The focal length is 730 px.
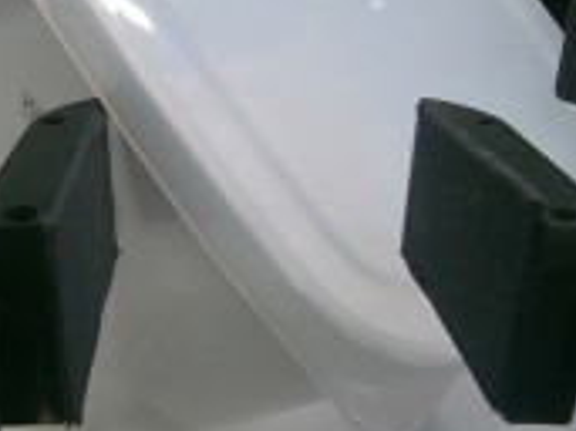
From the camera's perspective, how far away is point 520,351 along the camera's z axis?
0.284ft

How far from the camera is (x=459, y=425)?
0.444 m

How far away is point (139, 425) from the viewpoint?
340 mm

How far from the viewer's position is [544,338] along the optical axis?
0.282ft
